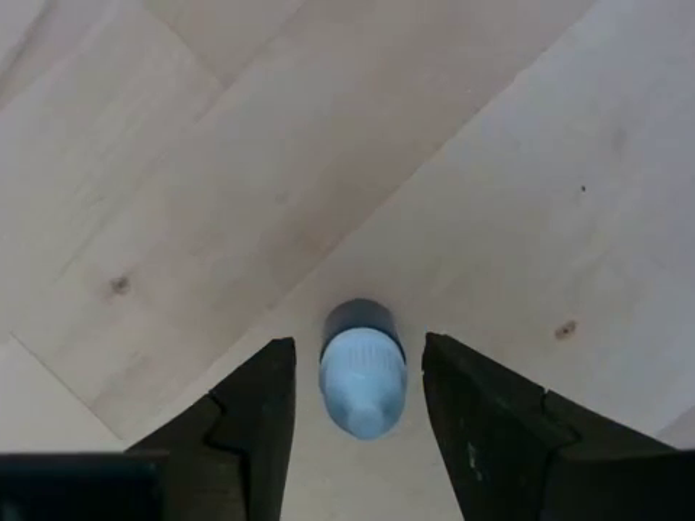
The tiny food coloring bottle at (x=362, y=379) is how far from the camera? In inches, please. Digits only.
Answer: 3.7
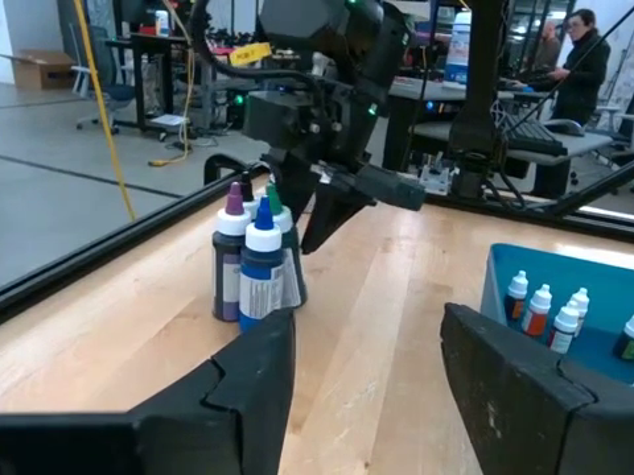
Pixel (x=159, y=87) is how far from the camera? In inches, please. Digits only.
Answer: 146.6
